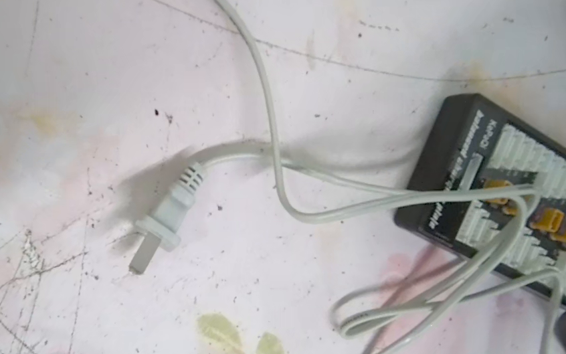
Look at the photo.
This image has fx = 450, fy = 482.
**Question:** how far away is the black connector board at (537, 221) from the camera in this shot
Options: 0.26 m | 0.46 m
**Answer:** 0.26 m

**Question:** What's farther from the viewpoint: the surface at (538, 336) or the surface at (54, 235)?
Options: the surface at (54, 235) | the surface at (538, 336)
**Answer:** the surface at (538, 336)

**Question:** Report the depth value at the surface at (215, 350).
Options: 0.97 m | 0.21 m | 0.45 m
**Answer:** 0.21 m

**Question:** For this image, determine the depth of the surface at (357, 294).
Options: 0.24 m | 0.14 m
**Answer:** 0.24 m

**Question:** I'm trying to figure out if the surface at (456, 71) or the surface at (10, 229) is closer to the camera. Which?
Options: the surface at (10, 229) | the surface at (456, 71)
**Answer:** the surface at (10, 229)

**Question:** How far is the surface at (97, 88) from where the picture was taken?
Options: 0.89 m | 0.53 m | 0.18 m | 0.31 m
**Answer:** 0.18 m

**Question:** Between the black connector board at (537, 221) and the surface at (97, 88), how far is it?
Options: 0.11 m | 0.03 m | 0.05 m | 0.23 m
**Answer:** 0.23 m

